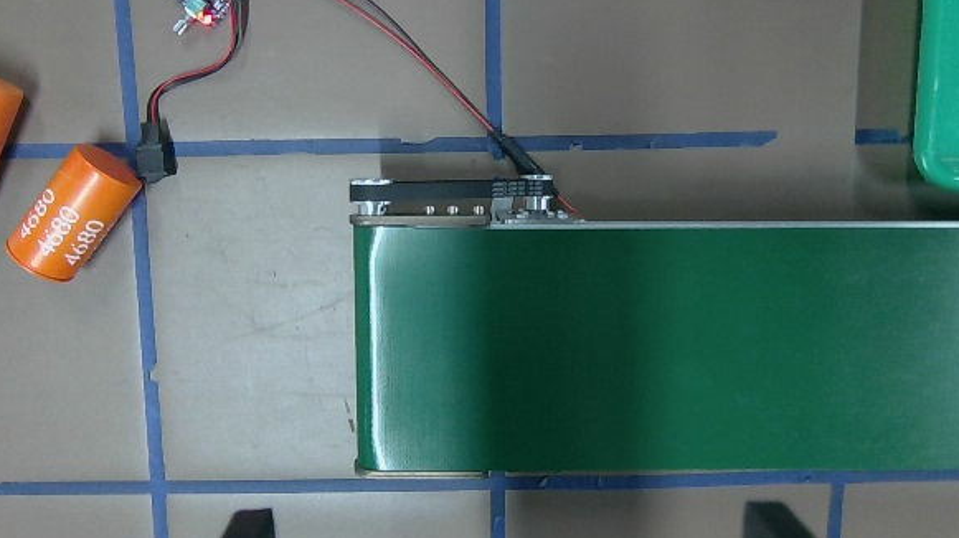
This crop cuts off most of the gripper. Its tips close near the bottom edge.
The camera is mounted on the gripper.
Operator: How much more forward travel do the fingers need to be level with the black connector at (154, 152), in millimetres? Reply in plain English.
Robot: The black connector at (154, 152) lies ahead of the gripper tips, along the gripper axis, by 344 mm.
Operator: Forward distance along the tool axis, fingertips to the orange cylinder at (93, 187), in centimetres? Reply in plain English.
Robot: Depth-wise, along the approach, the orange cylinder at (93, 187) lies in front of the fingers by 32 cm.
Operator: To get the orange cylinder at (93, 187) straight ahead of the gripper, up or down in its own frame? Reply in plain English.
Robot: For pointing at the orange cylinder at (93, 187), the required vertical shift in the gripper's frame is up.
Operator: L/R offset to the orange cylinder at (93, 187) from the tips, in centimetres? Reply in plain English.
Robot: The side offset from the fingertips to the orange cylinder at (93, 187) works out to 23 cm left.
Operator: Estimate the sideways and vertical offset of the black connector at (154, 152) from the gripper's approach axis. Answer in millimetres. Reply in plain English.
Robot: The sideways and vertical offset from the gripper's axis to the black connector at (154, 152) is 202 mm left and 80 mm up.
